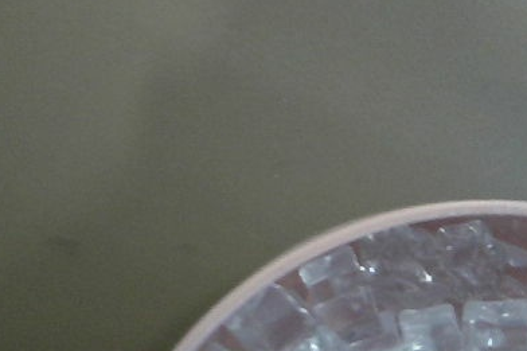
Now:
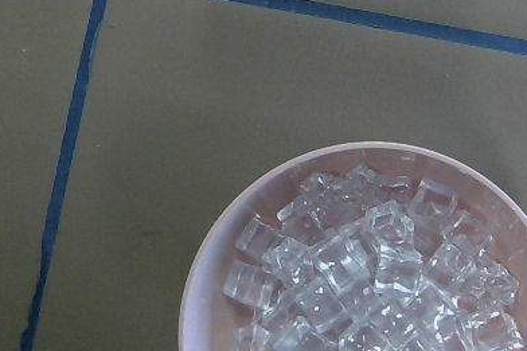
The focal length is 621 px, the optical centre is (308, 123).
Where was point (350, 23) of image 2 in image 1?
out of view
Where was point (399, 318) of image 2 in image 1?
out of view
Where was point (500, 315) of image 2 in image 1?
out of view
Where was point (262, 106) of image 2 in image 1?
[297, 69]
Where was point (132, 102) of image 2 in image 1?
[72, 9]
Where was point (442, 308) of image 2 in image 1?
out of view
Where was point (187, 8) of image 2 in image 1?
out of view
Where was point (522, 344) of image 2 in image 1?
out of view
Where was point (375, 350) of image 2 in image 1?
out of view
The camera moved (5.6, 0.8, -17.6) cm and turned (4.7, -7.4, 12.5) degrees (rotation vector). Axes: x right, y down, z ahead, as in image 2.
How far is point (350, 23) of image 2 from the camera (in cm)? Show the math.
Same point in image 1: out of view, so can't triangulate
Estimated depth ≈ 42.3 cm
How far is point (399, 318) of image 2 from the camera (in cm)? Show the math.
Same point in image 1: out of view, so can't triangulate
Estimated depth ≈ 35.5 cm
